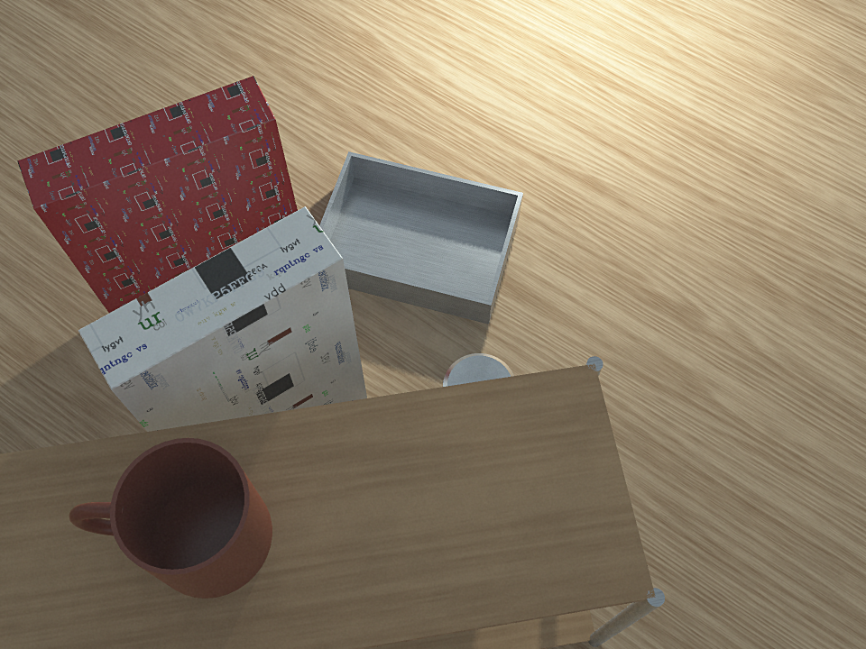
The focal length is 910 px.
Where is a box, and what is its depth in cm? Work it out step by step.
Pixel: (236, 333)
Endpoints: (132, 413), (348, 295)
Size in the image = √((348 - 132)² + (413 - 295)²) = 246 px
Actual size ≈ 18.1 cm
Depth = focal length · actual size / size in the image = 910 · 18.1 / 246 = 67.0 cm
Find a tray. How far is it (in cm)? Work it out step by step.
Pixel: (421, 235)
Endpoints: (399, 300), (431, 171)
Size in the image = √((431 - 399)² + (300 - 171)²) = 133 px
Actual size ≈ 15.0 cm
Depth = focal length · actual size / size in the image = 910 · 15.0 / 133 = 102.6 cm
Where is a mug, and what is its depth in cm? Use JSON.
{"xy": [186, 518], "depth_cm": 62.6}
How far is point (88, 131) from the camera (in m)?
1.07
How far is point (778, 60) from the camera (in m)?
1.12
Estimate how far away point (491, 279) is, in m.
0.99
